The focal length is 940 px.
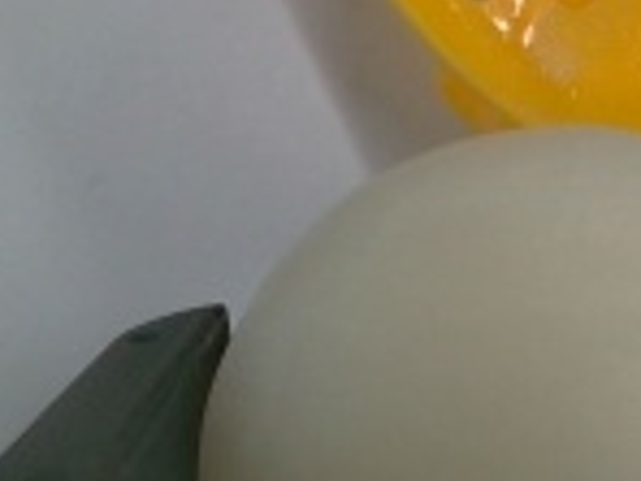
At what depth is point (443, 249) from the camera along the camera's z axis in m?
0.08

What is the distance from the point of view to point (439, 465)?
2.78 inches

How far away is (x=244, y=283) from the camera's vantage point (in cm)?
19.7

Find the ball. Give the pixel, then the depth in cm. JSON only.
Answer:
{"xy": [565, 474], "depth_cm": 6.8}

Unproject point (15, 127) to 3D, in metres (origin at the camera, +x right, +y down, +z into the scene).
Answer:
(-0.062, -0.023, 0.211)

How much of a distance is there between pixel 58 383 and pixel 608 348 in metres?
0.15

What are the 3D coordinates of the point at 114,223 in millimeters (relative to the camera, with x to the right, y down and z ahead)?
(-41, -3, 204)

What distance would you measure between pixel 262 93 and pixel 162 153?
0.02m

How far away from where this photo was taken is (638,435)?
6.7cm

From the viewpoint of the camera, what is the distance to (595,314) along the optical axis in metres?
0.07

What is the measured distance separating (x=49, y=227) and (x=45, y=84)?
0.03 m

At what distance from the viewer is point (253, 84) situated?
0.20 m

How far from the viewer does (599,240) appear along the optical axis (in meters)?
0.07

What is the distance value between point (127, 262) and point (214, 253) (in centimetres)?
1.8

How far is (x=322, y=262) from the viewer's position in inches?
3.22
